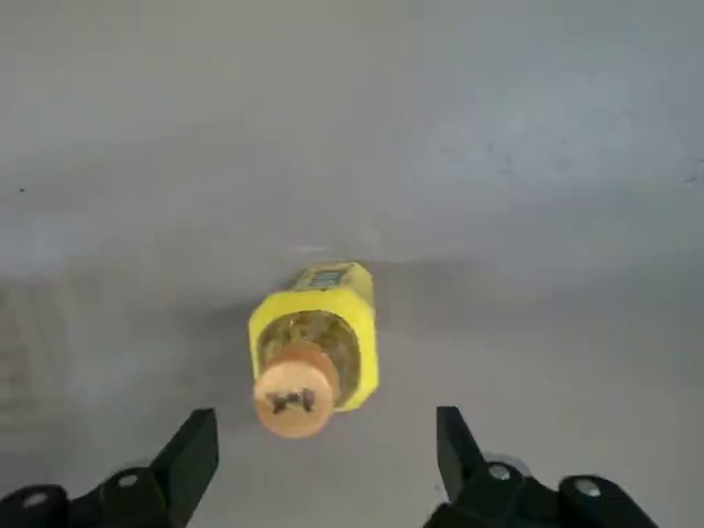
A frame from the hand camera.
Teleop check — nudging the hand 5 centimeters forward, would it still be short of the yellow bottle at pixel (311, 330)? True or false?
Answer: False.
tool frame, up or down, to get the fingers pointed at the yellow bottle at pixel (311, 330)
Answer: Up.
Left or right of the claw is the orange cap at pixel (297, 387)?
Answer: Left.
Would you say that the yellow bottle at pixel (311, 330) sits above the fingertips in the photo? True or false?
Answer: True.
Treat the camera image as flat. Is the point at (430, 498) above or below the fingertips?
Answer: Below.
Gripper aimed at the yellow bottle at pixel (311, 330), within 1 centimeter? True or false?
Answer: False.
